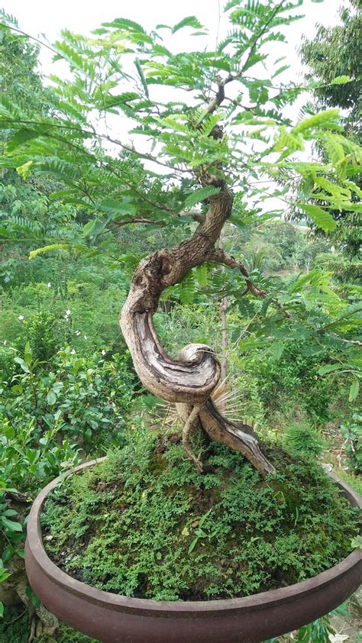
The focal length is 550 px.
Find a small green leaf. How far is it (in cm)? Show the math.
Pixel: (49, 249)
Opposite edges: (29, 254), (71, 243)
Size in pixels = √((71 - 29)² + (254 - 243)²) = 43 px
Actual size ≈ 5.3 cm
Distance from the camera = focal length × actual size / size in pixels = 550 × 5.3 / 43 = 67.8 cm
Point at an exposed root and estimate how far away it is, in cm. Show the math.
Pixel: (187, 437)
Opposite edges: (193, 407), (198, 473)
Size in pixels = √((198 - 193)² + (473 - 407)²) = 66 px
Actual size ≈ 9.4 cm
Distance from the camera = focal length × actual size / size in pixels = 550 × 9.4 / 66 = 78.3 cm
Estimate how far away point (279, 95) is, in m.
0.57
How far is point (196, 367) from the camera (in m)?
0.73
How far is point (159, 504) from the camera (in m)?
0.74
